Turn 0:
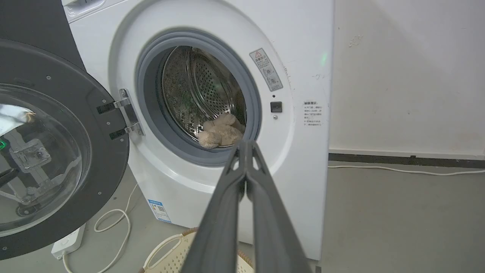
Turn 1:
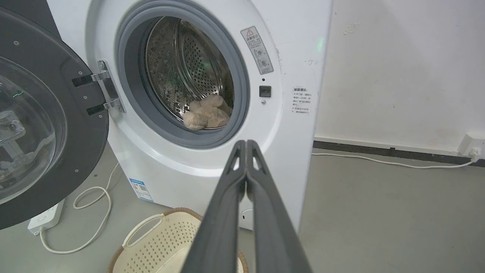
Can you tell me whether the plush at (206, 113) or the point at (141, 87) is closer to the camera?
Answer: the point at (141, 87)
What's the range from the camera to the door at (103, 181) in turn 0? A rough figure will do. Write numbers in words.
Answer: nineteen inches
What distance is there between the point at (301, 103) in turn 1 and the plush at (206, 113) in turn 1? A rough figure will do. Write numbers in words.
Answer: thirteen inches
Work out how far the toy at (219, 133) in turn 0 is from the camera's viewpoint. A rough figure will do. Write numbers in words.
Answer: twenty-four inches
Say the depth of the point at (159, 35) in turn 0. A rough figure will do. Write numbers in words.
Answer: sixteen inches
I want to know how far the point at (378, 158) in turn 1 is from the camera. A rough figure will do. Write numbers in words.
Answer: thirty-three inches
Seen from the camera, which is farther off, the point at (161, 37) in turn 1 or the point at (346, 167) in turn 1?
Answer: the point at (346, 167) in turn 1
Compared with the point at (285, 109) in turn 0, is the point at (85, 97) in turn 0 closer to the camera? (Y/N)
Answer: N
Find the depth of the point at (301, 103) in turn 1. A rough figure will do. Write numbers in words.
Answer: thirteen inches
